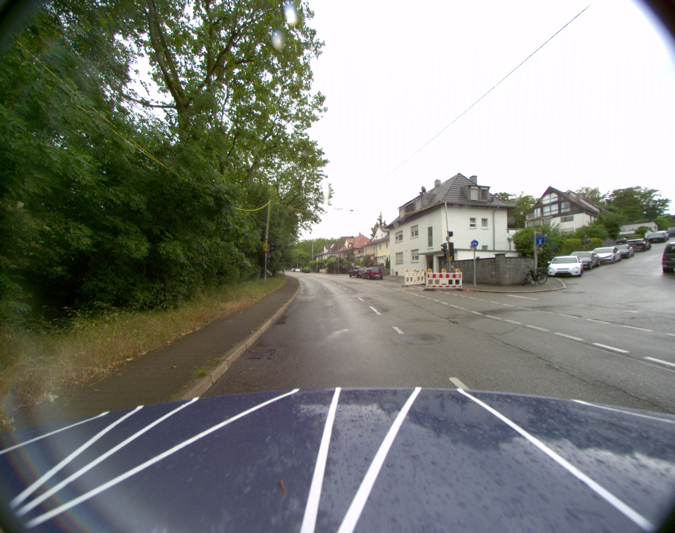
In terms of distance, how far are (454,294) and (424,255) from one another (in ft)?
48.1

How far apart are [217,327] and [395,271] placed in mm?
30286

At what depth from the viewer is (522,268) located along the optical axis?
14293 millimetres

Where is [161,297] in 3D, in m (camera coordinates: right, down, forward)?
(-5.16, 0.83, 6.90)

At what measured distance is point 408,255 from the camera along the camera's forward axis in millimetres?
30435

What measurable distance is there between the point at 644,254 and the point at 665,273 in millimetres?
17502

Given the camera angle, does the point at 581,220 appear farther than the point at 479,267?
Yes

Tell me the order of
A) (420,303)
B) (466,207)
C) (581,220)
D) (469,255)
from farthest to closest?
(581,220)
(466,207)
(469,255)
(420,303)

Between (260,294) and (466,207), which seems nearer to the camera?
(260,294)

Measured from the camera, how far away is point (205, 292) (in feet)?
31.5

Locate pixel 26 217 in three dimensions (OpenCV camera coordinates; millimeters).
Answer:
(-4832, -805, 3669)

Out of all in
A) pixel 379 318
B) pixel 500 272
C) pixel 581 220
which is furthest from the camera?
pixel 581 220

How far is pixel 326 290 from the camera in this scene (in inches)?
686

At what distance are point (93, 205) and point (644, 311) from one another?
14.2 m

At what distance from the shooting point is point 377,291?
15137mm

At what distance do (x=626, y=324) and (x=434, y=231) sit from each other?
20121mm

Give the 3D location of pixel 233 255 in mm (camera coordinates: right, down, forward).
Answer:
(-4210, -522, 9482)

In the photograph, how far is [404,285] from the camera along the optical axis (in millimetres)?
19240

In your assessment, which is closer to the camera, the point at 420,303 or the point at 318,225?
the point at 420,303

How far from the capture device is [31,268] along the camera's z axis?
3.50 meters

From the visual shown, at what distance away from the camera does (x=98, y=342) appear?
3.75m

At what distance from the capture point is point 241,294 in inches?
383

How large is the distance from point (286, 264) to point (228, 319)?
2024cm
